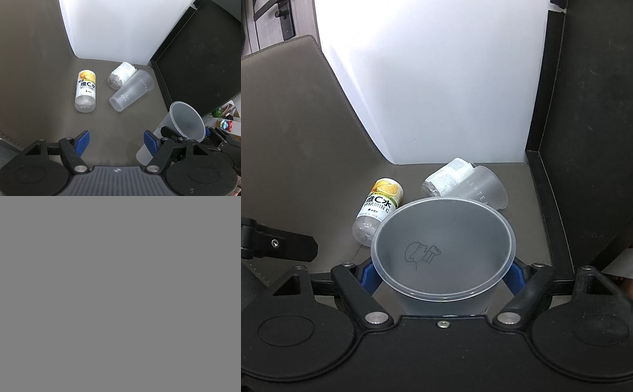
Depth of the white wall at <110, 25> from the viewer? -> 32.8 centimetres.
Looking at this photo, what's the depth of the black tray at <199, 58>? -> 31.2 centimetres.
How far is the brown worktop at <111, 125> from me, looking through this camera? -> 30.4 centimetres.
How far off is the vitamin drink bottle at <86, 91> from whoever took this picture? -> 29.7 centimetres.
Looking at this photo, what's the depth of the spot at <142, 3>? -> 27.2 centimetres.
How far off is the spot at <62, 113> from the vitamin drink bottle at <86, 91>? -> 8.4 centimetres.
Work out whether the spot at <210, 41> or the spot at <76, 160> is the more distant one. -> The spot at <210, 41>.
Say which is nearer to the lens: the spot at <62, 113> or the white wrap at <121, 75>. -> The spot at <62, 113>.
